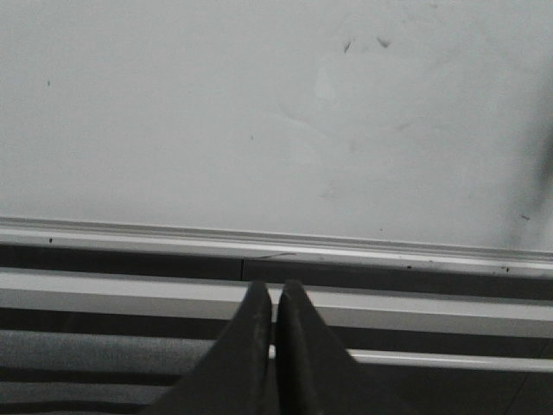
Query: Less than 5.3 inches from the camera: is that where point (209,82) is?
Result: No
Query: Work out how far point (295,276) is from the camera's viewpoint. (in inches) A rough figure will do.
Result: 12 inches, roughly.
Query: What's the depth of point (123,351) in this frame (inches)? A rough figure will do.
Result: The depth is 13 inches.
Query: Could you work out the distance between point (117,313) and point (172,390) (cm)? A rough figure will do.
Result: 26 centimetres
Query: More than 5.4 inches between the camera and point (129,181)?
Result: Yes
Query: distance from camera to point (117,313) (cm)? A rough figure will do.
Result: It's roughly 30 centimetres from the lens.
